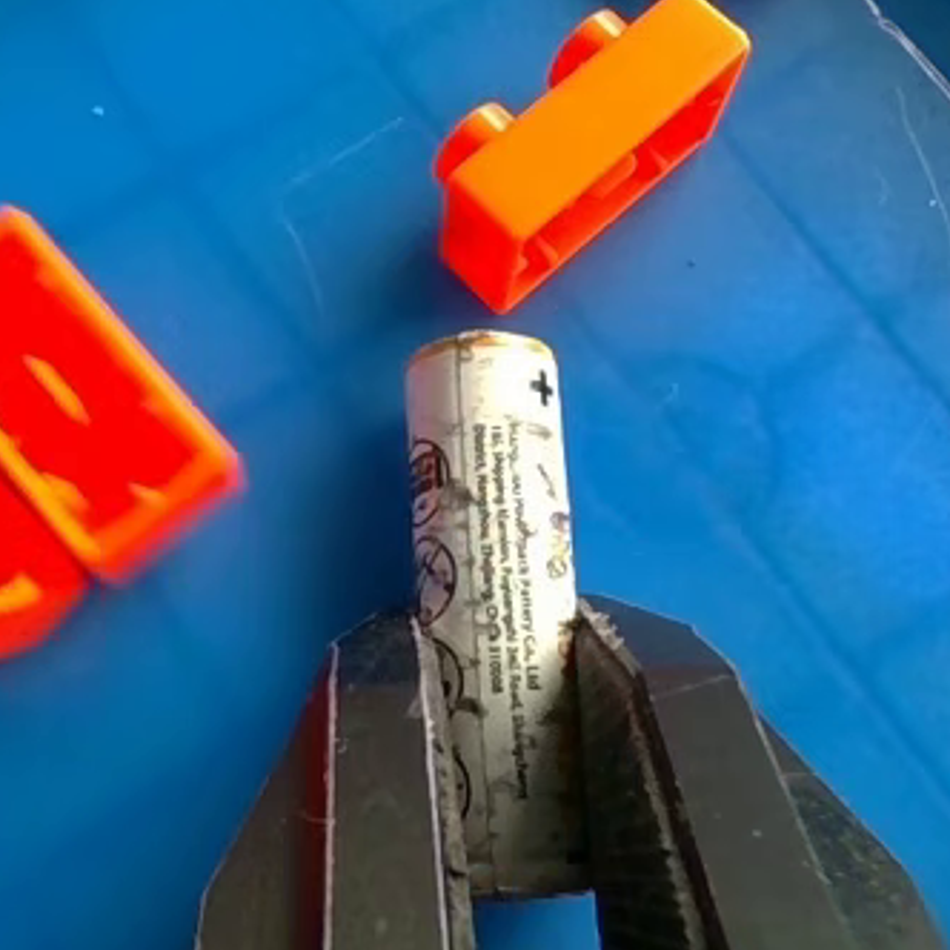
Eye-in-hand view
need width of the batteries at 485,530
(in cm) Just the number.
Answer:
1.3
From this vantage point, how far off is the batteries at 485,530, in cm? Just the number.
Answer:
9.5
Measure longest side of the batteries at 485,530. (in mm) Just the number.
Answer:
48
